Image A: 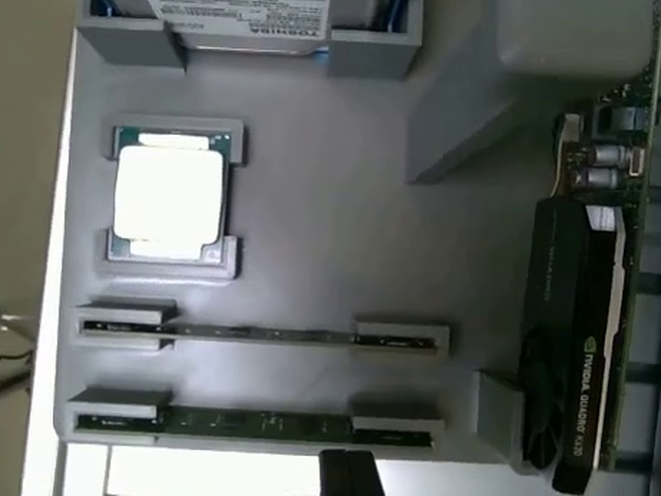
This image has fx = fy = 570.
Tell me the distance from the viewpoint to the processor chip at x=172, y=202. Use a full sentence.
The processor chip at x=172, y=202 appears at a camera distance of 22.3 centimeters.
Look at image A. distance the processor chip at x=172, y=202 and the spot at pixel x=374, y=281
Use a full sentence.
A straight line from the processor chip at x=172, y=202 to the spot at pixel x=374, y=281 would be 8.9 centimeters long.
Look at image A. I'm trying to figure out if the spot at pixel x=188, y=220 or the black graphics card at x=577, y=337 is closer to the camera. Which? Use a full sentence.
Weighing the spot at pixel x=188, y=220 against the black graphics card at x=577, y=337 for camera distance, the nearer is the black graphics card at x=577, y=337.
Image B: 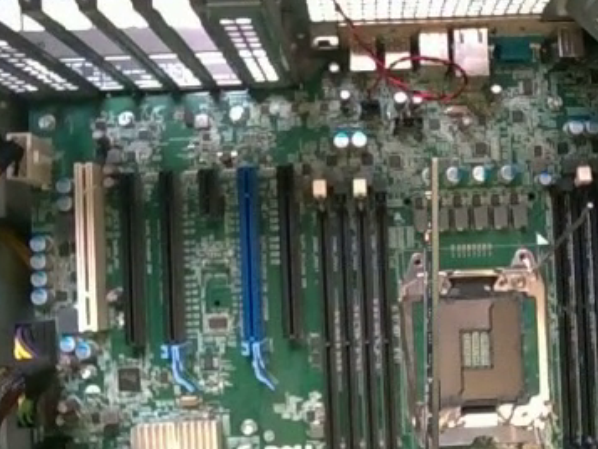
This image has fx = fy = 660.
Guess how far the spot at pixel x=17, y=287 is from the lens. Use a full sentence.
From the viewpoint of this photo, the spot at pixel x=17, y=287 is 36.1 centimeters away.
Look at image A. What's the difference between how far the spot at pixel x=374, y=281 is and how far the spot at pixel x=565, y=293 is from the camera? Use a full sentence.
The spot at pixel x=374, y=281 is more remote from the camera than the spot at pixel x=565, y=293 by 6.3 centimeters.
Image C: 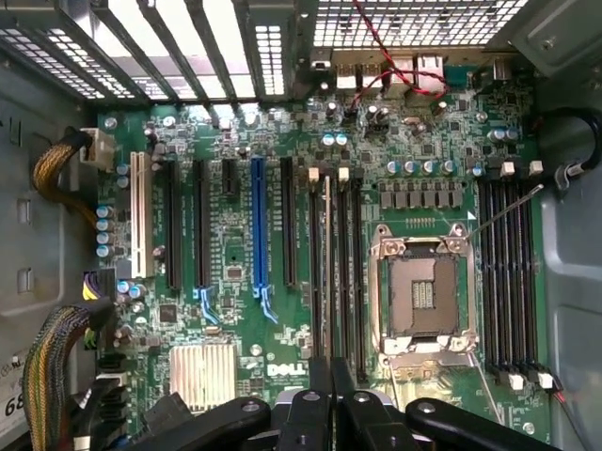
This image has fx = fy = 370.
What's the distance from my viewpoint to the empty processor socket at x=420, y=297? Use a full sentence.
The estimated depth of the empty processor socket at x=420, y=297 from the camera is 26.7 centimeters.
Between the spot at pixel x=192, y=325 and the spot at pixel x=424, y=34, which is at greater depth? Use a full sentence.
Between the spot at pixel x=424, y=34 and the spot at pixel x=192, y=325, the one that lies farther from the camera is the spot at pixel x=192, y=325.
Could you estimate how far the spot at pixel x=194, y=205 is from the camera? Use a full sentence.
The distance from the camera to the spot at pixel x=194, y=205 is 25.9 centimeters.
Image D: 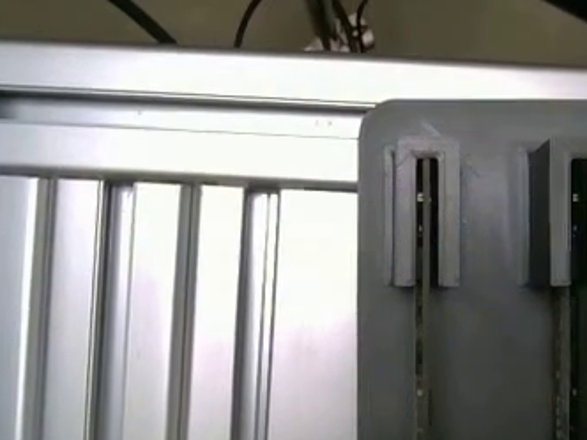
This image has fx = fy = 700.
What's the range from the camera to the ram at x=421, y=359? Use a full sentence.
The camera sees the ram at x=421, y=359 at a depth of 17.2 centimeters.
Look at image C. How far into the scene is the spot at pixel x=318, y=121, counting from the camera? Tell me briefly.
The depth of the spot at pixel x=318, y=121 is 27.0 centimeters.
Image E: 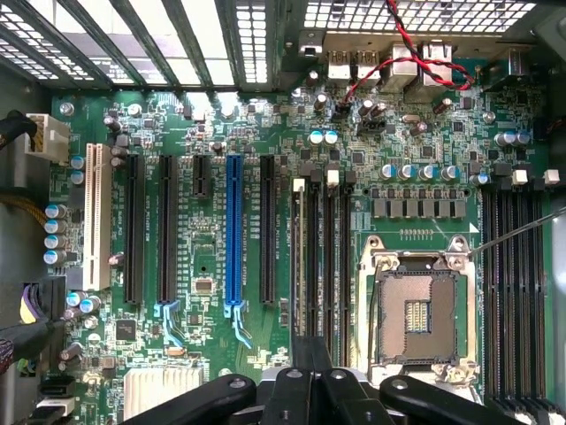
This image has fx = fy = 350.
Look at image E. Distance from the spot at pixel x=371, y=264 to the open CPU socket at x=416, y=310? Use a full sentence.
Taking depth into account, the open CPU socket at x=416, y=310 and the spot at pixel x=371, y=264 are 4.1 centimeters apart.
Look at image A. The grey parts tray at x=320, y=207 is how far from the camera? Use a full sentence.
The range from the camera to the grey parts tray at x=320, y=207 is 24.0 centimeters.
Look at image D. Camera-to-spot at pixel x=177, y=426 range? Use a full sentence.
The spot at pixel x=177, y=426 appears at a camera distance of 19.3 centimeters.
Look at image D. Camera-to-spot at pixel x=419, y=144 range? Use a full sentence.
The camera's distance to the spot at pixel x=419, y=144 comes out to 16.1 centimeters.
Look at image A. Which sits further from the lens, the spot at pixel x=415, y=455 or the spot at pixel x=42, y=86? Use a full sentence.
As for the spot at pixel x=42, y=86 and the spot at pixel x=415, y=455, the farther away is the spot at pixel x=42, y=86.
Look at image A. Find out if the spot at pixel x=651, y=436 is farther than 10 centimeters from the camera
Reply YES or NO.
YES
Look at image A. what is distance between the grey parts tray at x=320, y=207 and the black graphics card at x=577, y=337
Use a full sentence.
The vector from the grey parts tray at x=320, y=207 to the black graphics card at x=577, y=337 has a length of 11.3 centimeters.
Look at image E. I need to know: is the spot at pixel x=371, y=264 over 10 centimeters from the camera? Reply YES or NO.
YES
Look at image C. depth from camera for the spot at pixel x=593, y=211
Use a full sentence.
Looking through the camera, the spot at pixel x=593, y=211 is about 23.1 centimeters away.
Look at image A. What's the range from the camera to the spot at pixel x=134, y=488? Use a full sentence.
The camera's distance to the spot at pixel x=134, y=488 comes out to 23.8 centimeters.
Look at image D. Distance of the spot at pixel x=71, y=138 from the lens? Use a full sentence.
The camera sees the spot at pixel x=71, y=138 at a depth of 20.2 centimeters.
